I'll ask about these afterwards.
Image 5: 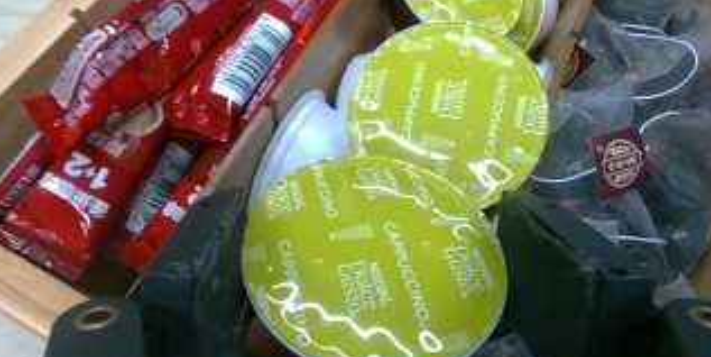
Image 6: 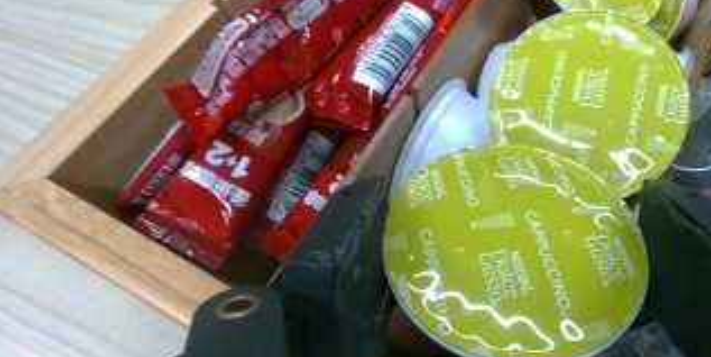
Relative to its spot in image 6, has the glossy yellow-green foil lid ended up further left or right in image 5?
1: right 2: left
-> 2
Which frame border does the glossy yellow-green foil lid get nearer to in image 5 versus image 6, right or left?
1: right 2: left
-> 2
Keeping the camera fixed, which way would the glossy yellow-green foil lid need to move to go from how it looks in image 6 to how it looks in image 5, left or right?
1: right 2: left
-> 2
